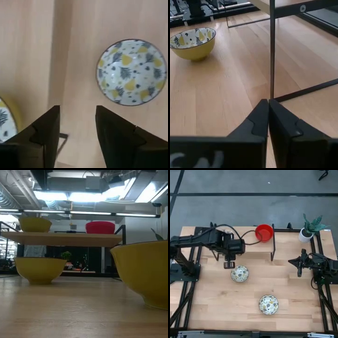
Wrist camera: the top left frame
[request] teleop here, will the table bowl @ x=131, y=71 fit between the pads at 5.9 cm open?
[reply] no
